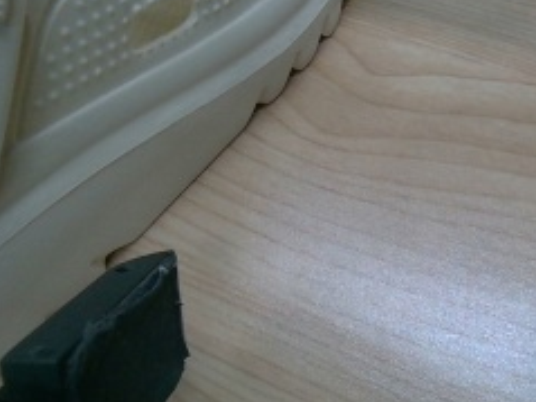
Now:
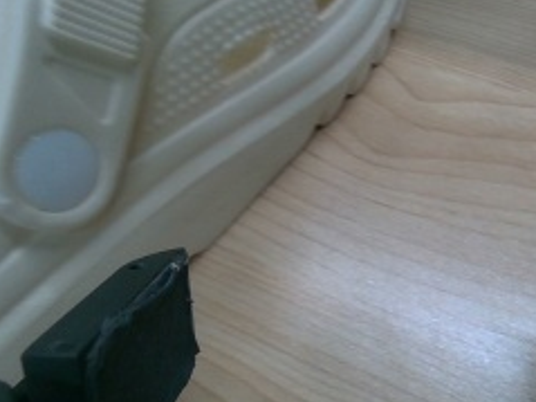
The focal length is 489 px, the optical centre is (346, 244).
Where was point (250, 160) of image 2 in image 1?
[176, 141]
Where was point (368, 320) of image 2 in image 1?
[309, 318]
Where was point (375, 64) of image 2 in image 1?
[325, 35]
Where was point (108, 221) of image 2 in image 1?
out of view
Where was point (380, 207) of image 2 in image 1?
[325, 193]
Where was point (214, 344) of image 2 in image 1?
hidden
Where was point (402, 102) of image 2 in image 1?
[354, 77]
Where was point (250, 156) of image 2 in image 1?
[176, 136]
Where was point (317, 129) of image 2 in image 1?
[258, 107]
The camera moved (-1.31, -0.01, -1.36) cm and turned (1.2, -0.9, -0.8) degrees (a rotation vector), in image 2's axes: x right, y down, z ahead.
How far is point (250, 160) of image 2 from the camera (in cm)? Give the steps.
Match in image 1: (176, 141)
Lens distortion: small
With the camera's turn undone = (176, 141) rotated by (-1.2, 0.9, 0.8) degrees = (187, 150)
Parallax in x = 187 − 250 = -63 px
Pixels from centre = 187 − 346 = -159 px
Depth = (focal length × move right − pixels from centre × move ahead) / parallax = (489 × (-1.31) − (-159) × (-1.36)) / (-63) = (-640.59 − 216.24) / (-63) = -856.83 / (-63) = 13.6 cm
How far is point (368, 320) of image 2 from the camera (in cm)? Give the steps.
Match in image 1: (309, 318)
Lens distortion: small
With the camera's turn undone = (309, 318) rotated by (-1.2, 0.9, 0.8) degrees = (316, 328)
Parallax in x = 316 − 368 = -52 px
Pixels from centre = 316 − 346 = -30 px
Depth = (focal length × move right − pixels from centre × move ahead) / parallax = (489 × (-1.31) − (-30) × (-1.36)) / (-52) = (-640.59 − 40.8) / (-52) = -681.39 / (-52) = 13.1 cm
